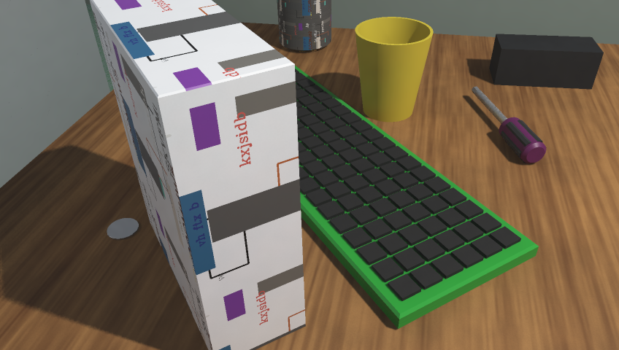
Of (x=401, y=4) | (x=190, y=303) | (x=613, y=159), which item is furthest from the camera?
(x=401, y=4)

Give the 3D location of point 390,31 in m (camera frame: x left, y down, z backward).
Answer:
(-0.088, -0.156, -0.562)

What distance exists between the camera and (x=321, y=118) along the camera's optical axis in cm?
53.4

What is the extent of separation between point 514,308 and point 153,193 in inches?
10.05

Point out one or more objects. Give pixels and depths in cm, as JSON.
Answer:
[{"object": "coin", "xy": [122, 229], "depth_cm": 42.5}, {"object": "screwdriver", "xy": [515, 133], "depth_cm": 49.3}]

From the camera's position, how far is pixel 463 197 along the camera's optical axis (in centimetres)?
42.5

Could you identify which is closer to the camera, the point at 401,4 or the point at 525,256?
the point at 525,256

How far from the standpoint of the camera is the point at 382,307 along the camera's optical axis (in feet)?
1.147

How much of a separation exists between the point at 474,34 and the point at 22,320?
8.293ft

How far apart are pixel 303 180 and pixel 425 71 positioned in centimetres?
29.4

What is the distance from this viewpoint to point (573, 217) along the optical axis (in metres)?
0.427

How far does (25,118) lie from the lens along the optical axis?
768 millimetres

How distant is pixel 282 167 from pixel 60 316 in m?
0.210

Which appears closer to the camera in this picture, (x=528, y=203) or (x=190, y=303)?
(x=190, y=303)

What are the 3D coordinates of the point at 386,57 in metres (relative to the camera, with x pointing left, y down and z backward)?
(-0.075, -0.115, -0.506)

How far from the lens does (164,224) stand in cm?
33.5

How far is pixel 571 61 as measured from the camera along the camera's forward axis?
59.3 cm

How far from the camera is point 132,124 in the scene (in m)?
0.322
